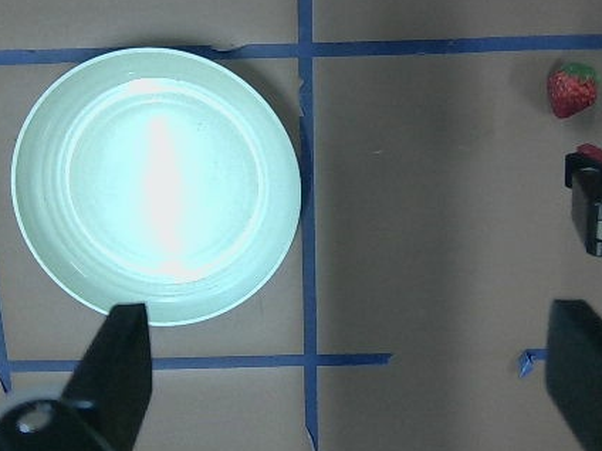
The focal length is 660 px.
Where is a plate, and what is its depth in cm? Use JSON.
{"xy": [156, 179], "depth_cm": 46.8}
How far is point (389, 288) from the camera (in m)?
0.495
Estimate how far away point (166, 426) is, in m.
0.522
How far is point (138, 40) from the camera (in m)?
0.453
